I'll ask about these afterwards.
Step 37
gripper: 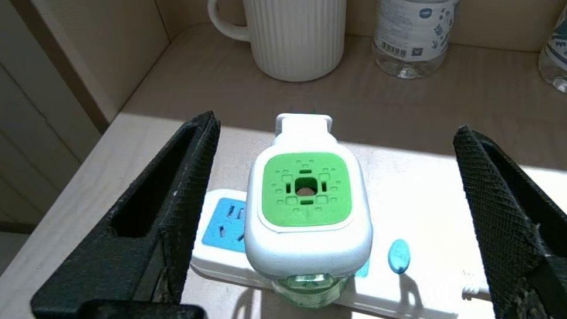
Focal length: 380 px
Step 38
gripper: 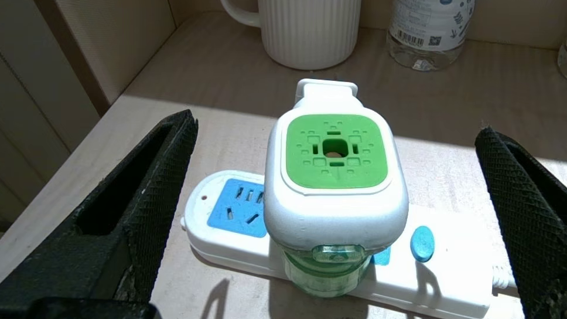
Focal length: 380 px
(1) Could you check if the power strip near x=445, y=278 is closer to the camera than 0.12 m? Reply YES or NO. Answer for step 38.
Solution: NO.
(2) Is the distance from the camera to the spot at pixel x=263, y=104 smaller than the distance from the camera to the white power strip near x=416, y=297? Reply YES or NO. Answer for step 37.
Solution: NO.
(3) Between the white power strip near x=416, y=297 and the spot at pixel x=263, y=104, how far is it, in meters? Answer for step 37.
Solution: 0.201 m
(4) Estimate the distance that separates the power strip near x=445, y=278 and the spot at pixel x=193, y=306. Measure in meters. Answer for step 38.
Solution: Roughly 0.125 m in a straight line.
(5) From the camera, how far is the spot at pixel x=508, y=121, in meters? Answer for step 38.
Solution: Somewhere near 0.276 m.
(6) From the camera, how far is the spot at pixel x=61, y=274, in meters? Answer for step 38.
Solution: Somewhere near 0.065 m.
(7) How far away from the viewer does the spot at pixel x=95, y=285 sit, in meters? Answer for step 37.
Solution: I'd estimate 0.066 m.
